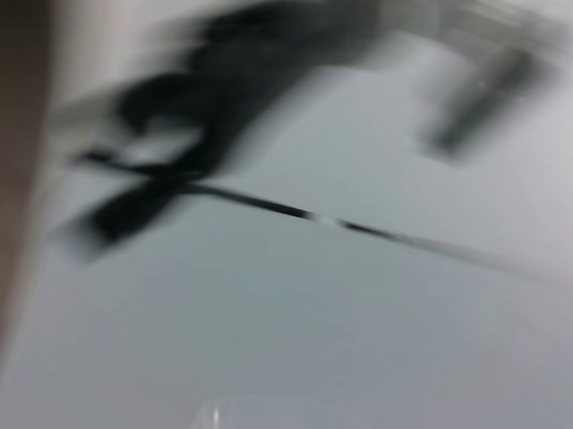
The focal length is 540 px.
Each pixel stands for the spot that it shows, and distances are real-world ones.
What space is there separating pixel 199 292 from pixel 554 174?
0.42 meters

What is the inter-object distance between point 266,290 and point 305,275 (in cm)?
4.3

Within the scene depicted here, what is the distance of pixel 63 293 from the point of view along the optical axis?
0.48m

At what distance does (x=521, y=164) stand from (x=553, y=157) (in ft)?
0.13

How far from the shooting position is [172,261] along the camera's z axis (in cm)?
51.7

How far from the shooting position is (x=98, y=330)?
1.569 feet

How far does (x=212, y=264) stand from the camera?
52.5 cm

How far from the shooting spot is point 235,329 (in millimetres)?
505

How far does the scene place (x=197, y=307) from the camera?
0.51 m

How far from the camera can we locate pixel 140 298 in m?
0.50

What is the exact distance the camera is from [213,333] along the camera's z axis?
49.9 cm

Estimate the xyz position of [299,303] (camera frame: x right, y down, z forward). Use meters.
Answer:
(0.007, 0.086, 0.530)

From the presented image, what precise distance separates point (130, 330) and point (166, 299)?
0.04 meters

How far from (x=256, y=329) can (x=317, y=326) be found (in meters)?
0.06

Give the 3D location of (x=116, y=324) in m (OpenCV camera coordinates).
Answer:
(-0.156, 0.097, 0.484)

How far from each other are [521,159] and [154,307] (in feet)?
1.43

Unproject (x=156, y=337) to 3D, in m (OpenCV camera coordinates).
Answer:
(-0.122, 0.109, 0.486)

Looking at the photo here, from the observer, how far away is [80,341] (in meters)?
0.47
